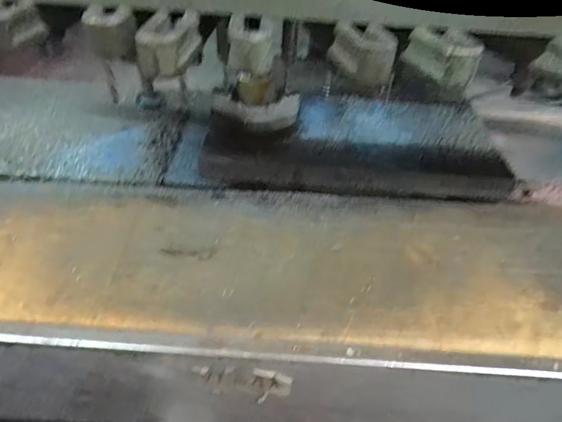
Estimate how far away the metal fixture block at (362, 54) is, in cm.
29.9
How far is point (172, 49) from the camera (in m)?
0.28
